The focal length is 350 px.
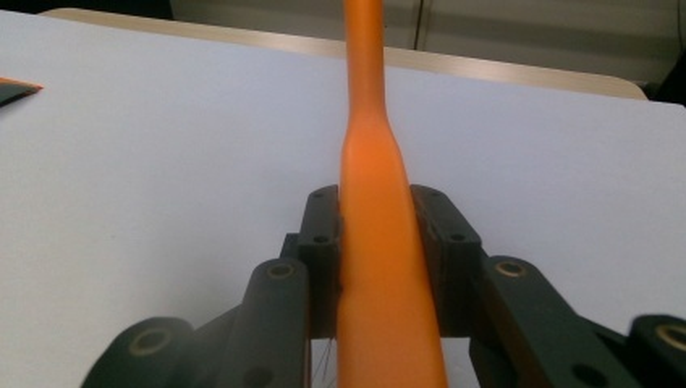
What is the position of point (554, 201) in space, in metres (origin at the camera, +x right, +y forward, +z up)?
(0.123, 0.203, -0.005)

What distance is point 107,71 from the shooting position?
329mm

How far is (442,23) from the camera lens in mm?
1287

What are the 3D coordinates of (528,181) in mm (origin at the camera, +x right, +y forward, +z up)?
(115, 216, 7)

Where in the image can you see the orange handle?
(368, 146)

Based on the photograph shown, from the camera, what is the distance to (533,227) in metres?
0.189

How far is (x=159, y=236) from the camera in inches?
7.17

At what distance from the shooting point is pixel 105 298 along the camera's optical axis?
0.156 meters

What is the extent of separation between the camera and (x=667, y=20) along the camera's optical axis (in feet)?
3.398

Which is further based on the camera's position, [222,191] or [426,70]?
[426,70]

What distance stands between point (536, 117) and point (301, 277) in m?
0.267

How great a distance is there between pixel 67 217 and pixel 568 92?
375mm

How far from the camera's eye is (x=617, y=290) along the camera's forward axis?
6.32 inches

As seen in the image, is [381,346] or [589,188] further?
[589,188]

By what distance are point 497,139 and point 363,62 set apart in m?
0.131

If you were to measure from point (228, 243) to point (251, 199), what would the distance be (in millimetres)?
32

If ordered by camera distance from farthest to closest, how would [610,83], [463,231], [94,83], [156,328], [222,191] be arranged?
[610,83] > [94,83] > [222,191] > [463,231] > [156,328]

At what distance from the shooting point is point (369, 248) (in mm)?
90
